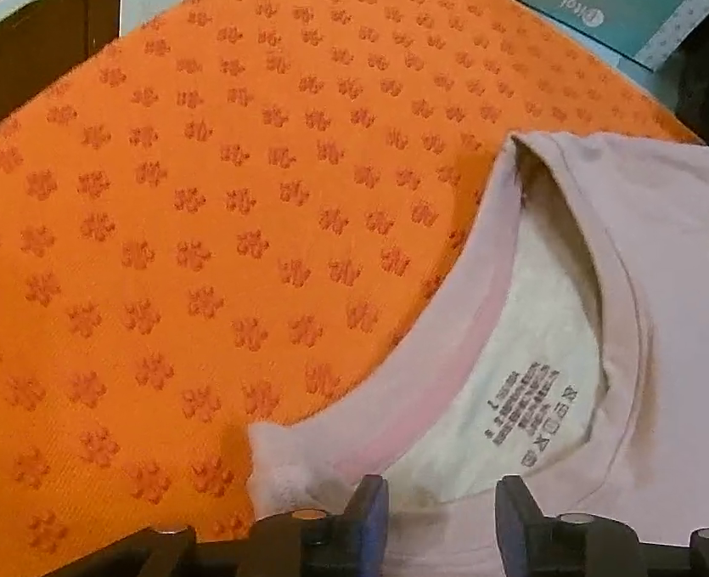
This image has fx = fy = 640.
between the point at (374, 164) and the orange-covered desk @ (112, 220) which is further from camera -> Of the point at (374, 164) and the orange-covered desk @ (112, 220), the one sitting further away is the point at (374, 164).
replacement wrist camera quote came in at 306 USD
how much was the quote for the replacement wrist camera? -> 306 USD
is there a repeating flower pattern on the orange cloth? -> yes, there is
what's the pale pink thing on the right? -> a shirt or similar top
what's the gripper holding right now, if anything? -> nothing, jaws look open
